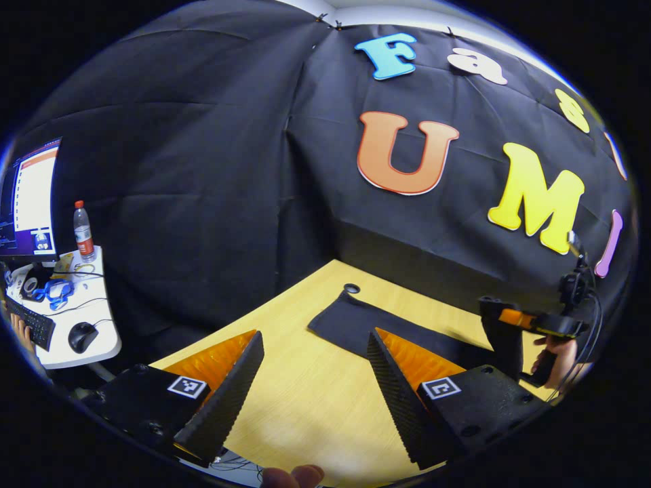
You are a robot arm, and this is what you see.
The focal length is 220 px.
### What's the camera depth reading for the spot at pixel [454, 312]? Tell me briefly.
Somewhere near 33.1 centimeters.

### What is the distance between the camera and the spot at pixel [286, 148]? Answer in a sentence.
It's roughly 37.1 centimeters from the lens.

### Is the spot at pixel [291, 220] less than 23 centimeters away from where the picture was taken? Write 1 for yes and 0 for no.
0

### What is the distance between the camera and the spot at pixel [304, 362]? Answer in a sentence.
It's roughly 19.7 centimeters from the lens.

